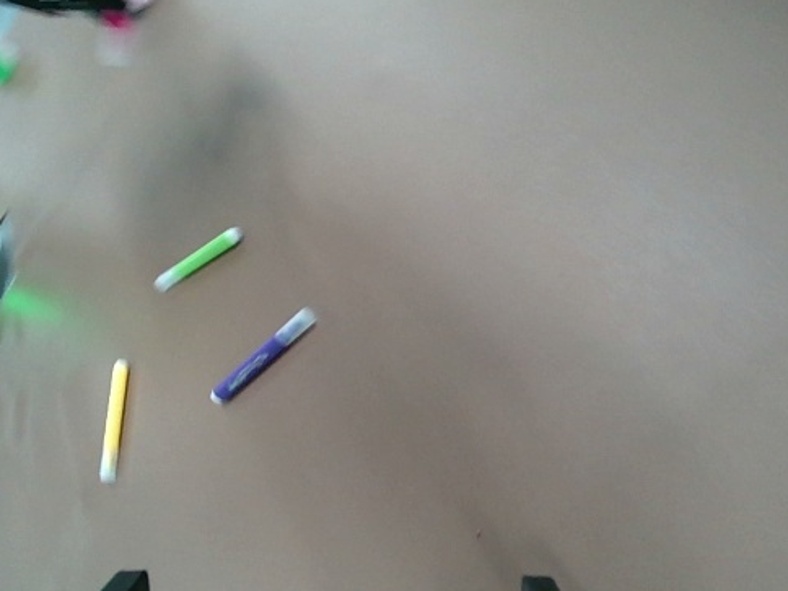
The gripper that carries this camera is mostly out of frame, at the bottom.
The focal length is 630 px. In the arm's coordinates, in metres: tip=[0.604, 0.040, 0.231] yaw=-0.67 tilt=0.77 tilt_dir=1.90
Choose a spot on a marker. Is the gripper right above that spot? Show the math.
Marker: at (298, 326)
Spot straight below the gripper: (628, 556)
Error right in the image ≈ -0.257 m
Error up in the image ≈ 0.187 m
Image right, in the arm's axes = (cos(yaw), sin(yaw)) = (cos(-0.67), sin(-0.67)) = (0.784, -0.621)
Image up, in the arm's axes = (-sin(yaw), cos(yaw)) = (0.621, 0.784)
Move = error right · image right + error up · image up = -0.257 · (0.784, -0.621) + 0.187 · (0.621, 0.784) = (-0.085, 0.306) m
New position = tip + move = (0.604, 0.040) + (-0.085, 0.306) = (0.519, 0.346) m
Distance to move = √((-0.085)² + 0.306²) = 0.318 m
Lined up (within 0.02 m)? 0.318 ≥ 0.02, so no
